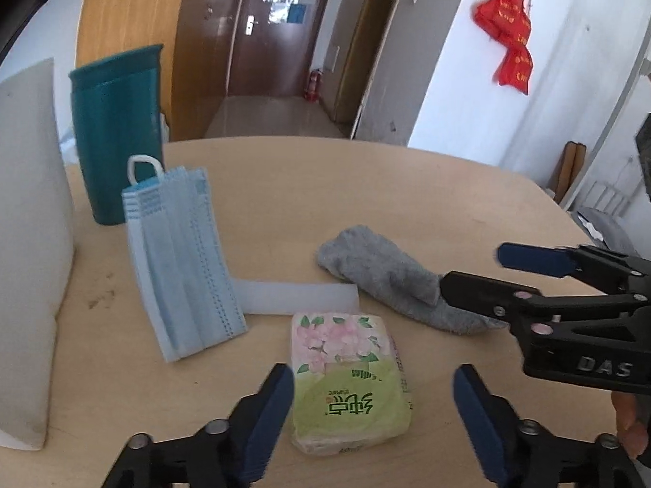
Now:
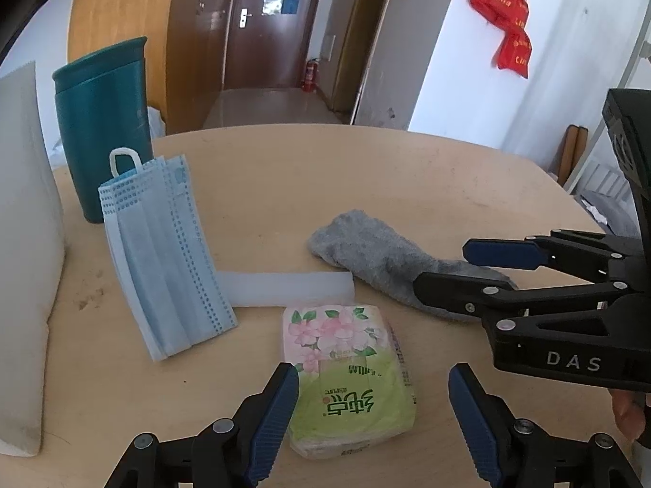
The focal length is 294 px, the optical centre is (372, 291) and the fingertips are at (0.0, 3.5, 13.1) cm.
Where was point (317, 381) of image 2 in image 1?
[322, 382]
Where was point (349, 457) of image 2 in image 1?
[348, 455]
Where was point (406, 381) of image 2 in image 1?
[403, 388]
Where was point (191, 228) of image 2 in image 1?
[209, 237]
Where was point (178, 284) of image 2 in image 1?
[194, 289]
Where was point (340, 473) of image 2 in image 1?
[341, 470]
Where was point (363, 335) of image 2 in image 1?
[367, 342]
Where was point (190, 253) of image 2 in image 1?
[206, 260]
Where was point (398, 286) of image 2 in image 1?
[400, 299]
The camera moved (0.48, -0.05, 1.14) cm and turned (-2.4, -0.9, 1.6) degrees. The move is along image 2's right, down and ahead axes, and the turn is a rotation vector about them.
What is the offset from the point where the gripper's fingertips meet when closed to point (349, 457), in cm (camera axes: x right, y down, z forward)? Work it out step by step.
Match in image 1: (348, 455)
Lens distortion: noticeable, but triangulation still works here
With the camera's turn undone = (348, 455) rotated by (2.4, 0.9, -1.6) degrees = (357, 440)
Disparity in y = 440 − 457 = -17 px
Pixels from centre = 440 − 291 = 149 px
Depth = (focal length × move down − pixels from centre × move ahead) ÷ disparity = (294 × (-0.05) − 149 × 1.14) ÷ (-17) = (-14.7 − 169.86) ÷ (-17) = -184.56 ÷ (-17) = 10.9 cm
Right of the camera ≈ -1.0 cm
Down from the camera ≈ 7.0 cm
From the fingertips = (right, down, depth) − fingertips = (-1.0, 7.0, 10.9) − (0.0, 3.5, 13.1) = (-1.0, 3.5, -2.2) cm
Between the fingers? no
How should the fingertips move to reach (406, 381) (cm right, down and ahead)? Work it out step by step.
Match in image 1: (403, 388)
Lens distortion: small
With the camera's turn undone = (403, 388) rotated by (2.4, 0.9, -1.6) degrees = (410, 374)
Disparity in y = 374 − 381 = -7 px, too small to triangulate
Depth by eye ≈ 13.3 cm
Right of the camera = (x − centre x) × depth ÷ focal length = (406 − 372) × 13.3 ÷ 294 = 1.5 cm
Down from the camera = (y − centre y) × depth ÷ focal length = (381 − 291) × 13.3 ÷ 294 = 4.1 cm
From the fingertips = (right, down, depth) − fingertips = (1.5, 4.1, 13.3) − (0.0, 3.5, 13.1) = (1.5, 0.6, 0.2) cm
Between the fingers? yes
